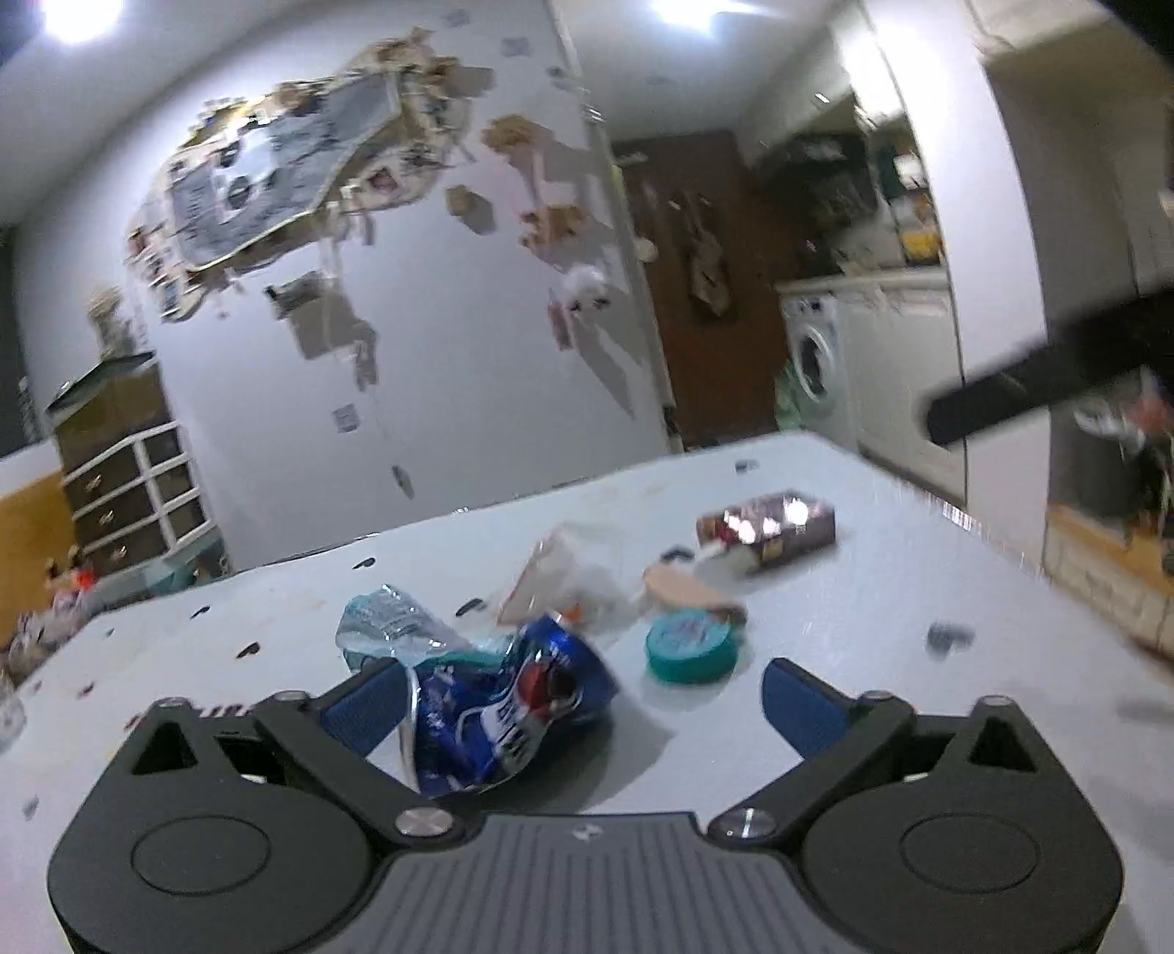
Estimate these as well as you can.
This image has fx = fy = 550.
**How far is the teal round lid from where the picture was taken, in mm? Return JSON.**
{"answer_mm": 274}

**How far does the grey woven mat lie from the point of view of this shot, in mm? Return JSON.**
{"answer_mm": null}

